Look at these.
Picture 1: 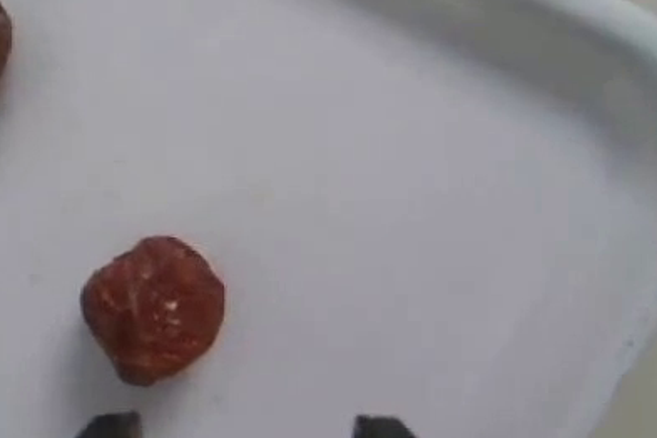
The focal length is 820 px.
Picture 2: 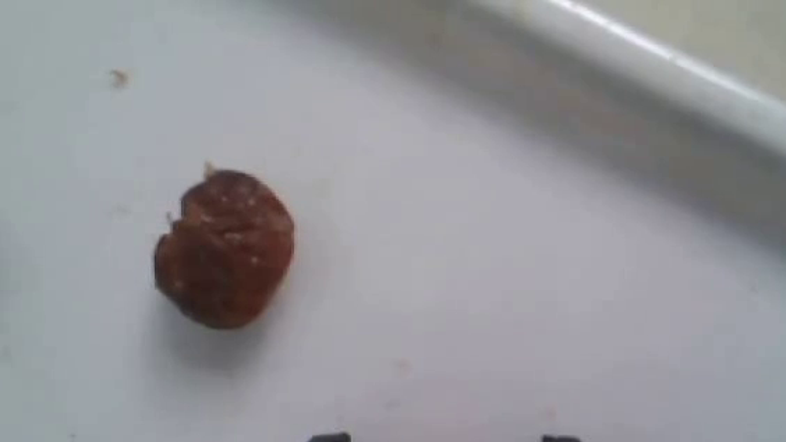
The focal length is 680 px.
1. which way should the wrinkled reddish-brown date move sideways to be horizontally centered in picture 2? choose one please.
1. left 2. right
2
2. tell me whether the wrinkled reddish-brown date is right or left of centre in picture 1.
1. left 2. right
1
